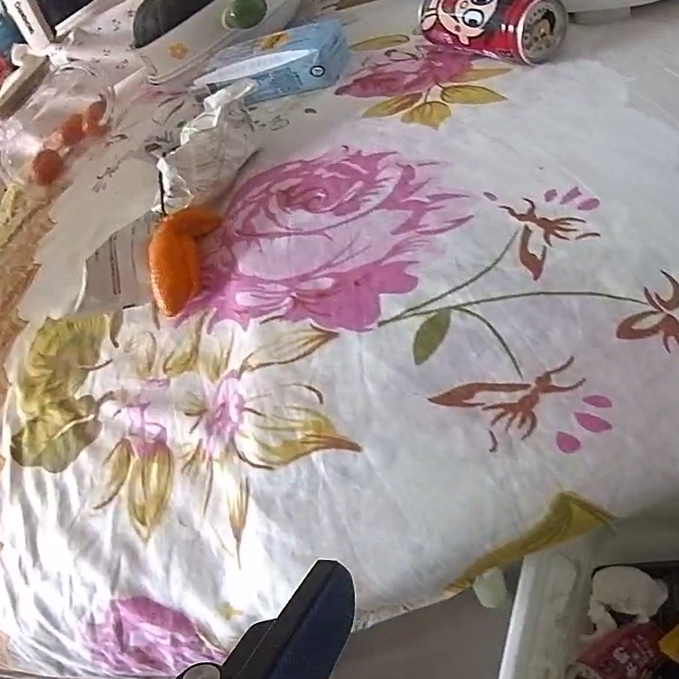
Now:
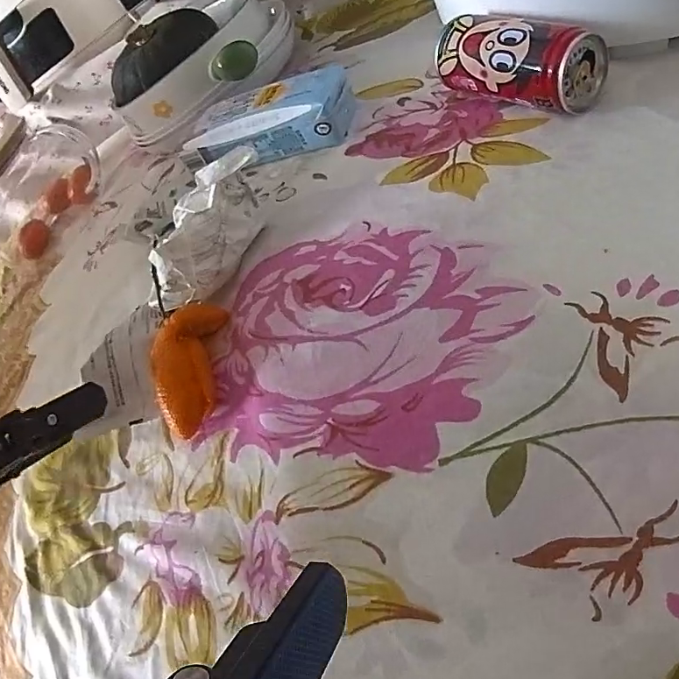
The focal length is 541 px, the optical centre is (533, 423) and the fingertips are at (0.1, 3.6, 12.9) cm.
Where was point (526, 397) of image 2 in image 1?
[456, 274]
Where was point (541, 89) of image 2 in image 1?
[504, 42]
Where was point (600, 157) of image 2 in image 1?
[548, 98]
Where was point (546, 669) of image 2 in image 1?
[444, 492]
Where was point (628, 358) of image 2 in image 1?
[545, 248]
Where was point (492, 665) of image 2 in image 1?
[399, 487]
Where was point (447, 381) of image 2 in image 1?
[393, 263]
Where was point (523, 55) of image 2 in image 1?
[490, 13]
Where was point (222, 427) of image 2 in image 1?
[203, 307]
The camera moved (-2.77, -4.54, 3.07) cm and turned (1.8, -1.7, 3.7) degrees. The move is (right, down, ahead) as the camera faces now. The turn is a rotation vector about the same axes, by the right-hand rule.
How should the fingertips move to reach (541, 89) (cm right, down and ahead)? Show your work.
Same point in image 1: (504, 42)
Lens distortion: too large to triangulate
Estimated depth ≈ 23.4 cm
Right of the camera ≈ 0.4 cm
Down from the camera ≈ -16.8 cm
Offset = (right, down, depth) - fingertips = (0.4, -16.8, 23.4) - (0.1, 3.6, 12.9) = (0.3, -20.4, 10.5) cm
If I closed now, would that point be between the fingertips? no
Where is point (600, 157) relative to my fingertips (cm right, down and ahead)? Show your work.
Same point in image 1: (548, 98)
Lens distortion: too large to triangulate
Estimated depth ≈ 24.1 cm
Right of the camera ≈ 3.3 cm
Down from the camera ≈ -13.1 cm
Offset = (right, down, depth) - fingertips = (3.3, -13.1, 24.1) - (0.1, 3.6, 12.9) = (3.2, -16.7, 11.2) cm
If I closed now, would that point be between the fingertips? no
